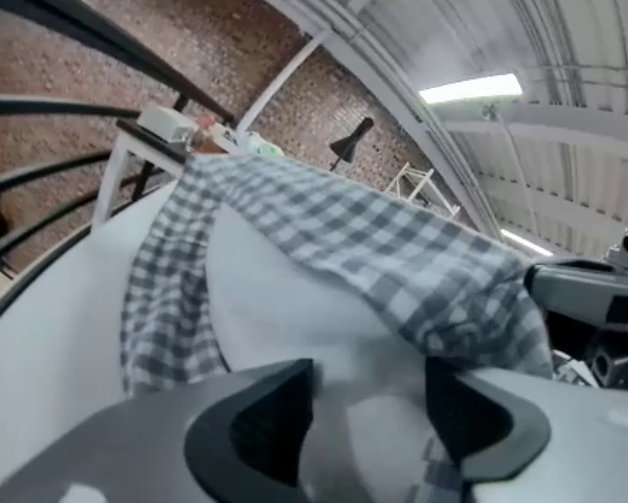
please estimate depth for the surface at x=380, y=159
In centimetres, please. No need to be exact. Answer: Estimated at 301 cm.
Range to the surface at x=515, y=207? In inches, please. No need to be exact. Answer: The surface at x=515, y=207 sits about 118 in away.
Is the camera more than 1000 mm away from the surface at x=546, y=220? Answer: Yes.
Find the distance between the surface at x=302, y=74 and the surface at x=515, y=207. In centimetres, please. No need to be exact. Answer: Around 439 cm, point to point.
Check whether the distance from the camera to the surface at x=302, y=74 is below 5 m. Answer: Yes.
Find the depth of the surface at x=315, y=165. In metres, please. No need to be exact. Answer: The camera is 2.89 m from the surface at x=315, y=165.
